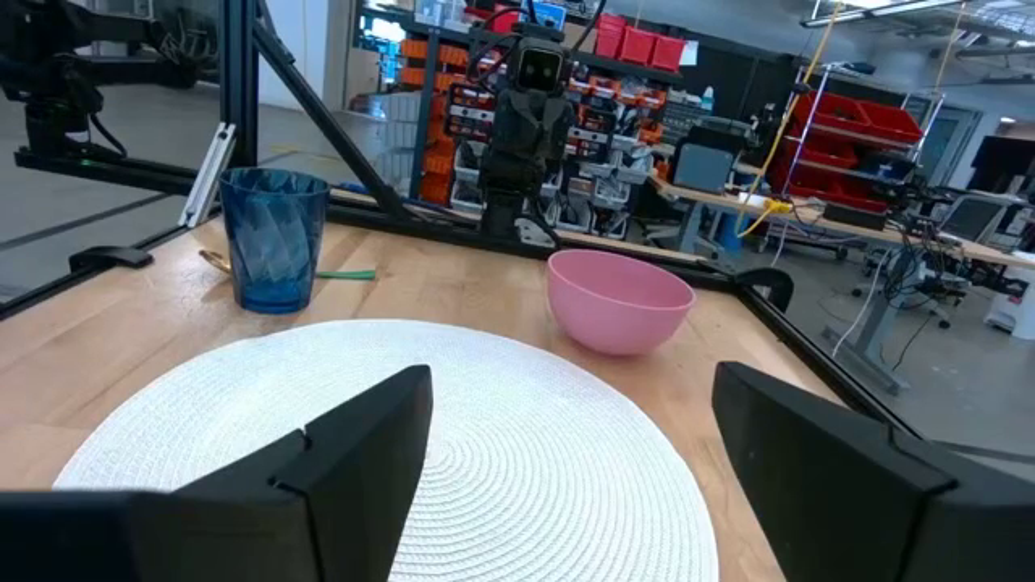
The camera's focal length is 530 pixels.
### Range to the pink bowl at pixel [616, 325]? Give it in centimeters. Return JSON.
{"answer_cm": 47.2}

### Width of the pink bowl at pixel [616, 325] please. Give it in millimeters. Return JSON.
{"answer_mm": 127}

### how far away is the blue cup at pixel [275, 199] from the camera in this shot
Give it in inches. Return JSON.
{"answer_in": 16.7}

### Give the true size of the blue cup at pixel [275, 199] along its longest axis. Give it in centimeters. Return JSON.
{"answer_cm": 13.4}

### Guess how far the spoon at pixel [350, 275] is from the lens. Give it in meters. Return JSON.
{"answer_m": 0.571}

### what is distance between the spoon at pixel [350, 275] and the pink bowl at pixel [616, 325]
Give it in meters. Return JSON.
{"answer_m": 0.294}

